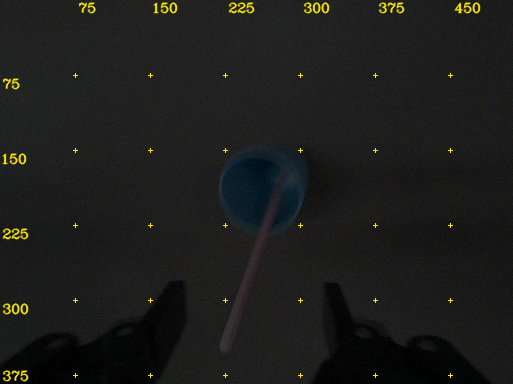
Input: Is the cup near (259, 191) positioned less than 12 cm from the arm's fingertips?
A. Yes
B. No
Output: B.
